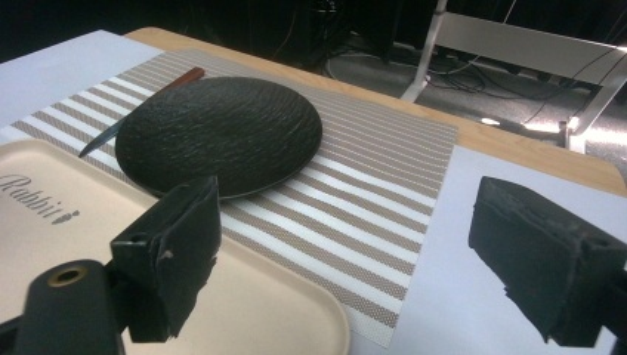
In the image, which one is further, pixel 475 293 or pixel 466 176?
pixel 466 176

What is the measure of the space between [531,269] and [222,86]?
0.392 meters

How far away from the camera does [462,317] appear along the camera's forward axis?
0.752 ft

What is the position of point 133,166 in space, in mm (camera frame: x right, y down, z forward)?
(-165, -10, 294)

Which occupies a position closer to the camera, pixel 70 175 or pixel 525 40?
pixel 70 175

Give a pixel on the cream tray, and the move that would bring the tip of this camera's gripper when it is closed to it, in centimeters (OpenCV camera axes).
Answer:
[65,222], offset (-21.6, 3.2, 15.4)

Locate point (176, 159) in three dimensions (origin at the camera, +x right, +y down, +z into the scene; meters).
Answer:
(-0.135, -0.018, 0.318)

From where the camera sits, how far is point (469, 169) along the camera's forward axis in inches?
13.49

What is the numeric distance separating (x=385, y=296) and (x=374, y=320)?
2.0cm

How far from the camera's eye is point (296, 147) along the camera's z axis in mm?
330

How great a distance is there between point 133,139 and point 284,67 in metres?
0.286

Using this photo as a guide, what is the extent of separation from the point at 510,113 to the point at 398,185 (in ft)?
5.287

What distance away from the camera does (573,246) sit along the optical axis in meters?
0.061

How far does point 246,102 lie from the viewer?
391 mm

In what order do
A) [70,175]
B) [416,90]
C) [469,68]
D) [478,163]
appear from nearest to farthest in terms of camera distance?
1. [70,175]
2. [478,163]
3. [416,90]
4. [469,68]

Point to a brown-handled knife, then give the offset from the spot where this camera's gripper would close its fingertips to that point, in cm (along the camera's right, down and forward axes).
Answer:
(105,136), offset (-23.6, -5.1, 23.8)

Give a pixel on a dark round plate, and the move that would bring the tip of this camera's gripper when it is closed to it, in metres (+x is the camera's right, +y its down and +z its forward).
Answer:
(224, 136), offset (-0.105, -0.050, 0.236)

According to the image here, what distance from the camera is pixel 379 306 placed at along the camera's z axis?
0.232 metres

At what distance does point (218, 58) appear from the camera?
52.1 centimetres

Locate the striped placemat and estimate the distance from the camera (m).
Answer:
(370, 194), 0.309 m

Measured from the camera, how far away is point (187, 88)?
0.392 m
